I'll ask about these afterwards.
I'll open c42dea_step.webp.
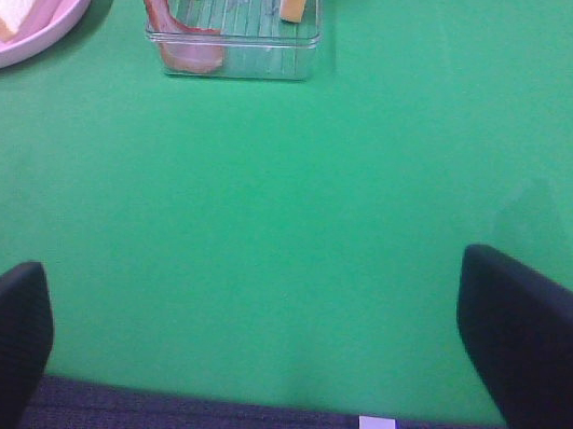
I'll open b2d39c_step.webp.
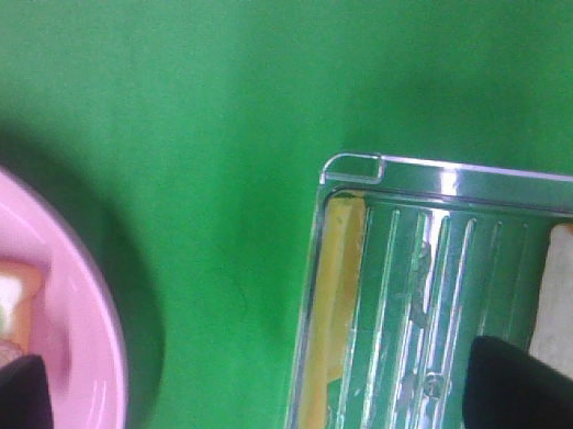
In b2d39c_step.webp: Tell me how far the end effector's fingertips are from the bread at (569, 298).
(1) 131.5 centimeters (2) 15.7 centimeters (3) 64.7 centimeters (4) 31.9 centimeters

2

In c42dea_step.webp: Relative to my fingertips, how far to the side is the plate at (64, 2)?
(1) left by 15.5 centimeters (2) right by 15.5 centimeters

1

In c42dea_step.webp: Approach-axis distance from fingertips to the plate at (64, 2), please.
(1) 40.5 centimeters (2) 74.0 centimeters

1

